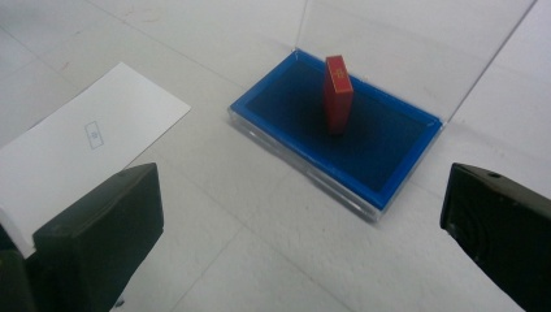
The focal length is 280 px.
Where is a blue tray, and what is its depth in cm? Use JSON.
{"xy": [390, 176], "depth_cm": 17.8}
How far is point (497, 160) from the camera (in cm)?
19.5
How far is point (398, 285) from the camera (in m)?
0.160
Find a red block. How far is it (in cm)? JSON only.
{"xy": [337, 98], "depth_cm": 16.7}
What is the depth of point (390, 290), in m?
0.159
